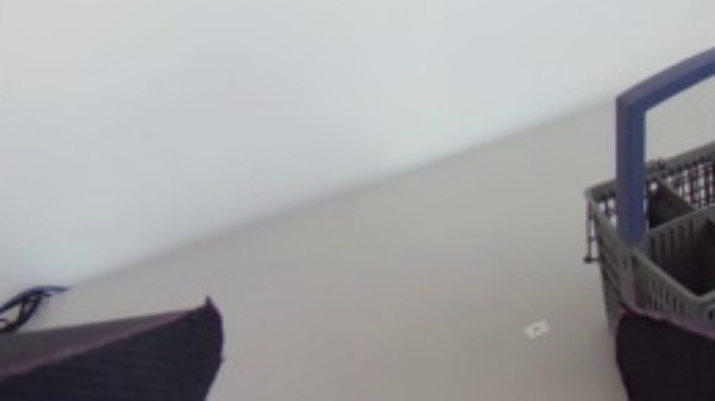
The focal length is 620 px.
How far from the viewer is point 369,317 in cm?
56.8

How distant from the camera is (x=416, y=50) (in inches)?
30.54

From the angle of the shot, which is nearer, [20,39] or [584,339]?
[584,339]

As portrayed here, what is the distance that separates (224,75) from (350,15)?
0.174 m

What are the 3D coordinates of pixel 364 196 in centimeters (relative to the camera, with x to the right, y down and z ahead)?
(0.9, -0.5, 80.1)

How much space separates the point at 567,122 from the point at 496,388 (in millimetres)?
484

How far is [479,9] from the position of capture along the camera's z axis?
0.765 metres

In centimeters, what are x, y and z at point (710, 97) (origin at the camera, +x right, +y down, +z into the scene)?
(47.7, -13.6, 74.0)

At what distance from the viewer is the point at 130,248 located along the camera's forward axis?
0.824 meters

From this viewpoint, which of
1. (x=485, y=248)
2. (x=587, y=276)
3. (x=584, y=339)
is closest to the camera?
(x=584, y=339)

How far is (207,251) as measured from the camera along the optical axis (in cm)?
79.1

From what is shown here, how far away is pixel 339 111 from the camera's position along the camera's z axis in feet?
2.600

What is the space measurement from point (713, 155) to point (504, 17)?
0.428 metres

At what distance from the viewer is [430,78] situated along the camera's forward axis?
792mm

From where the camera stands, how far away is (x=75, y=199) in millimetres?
786

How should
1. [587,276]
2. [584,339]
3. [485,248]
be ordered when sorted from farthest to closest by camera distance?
[485,248]
[587,276]
[584,339]

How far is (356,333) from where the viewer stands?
551mm

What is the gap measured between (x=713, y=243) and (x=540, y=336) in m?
0.169

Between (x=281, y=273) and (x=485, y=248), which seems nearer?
(x=485, y=248)

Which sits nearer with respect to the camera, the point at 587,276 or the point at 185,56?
the point at 587,276

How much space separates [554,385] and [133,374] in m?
0.398

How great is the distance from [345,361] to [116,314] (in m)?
0.339

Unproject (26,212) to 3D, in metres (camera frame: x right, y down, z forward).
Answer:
(-0.462, 0.023, 0.782)
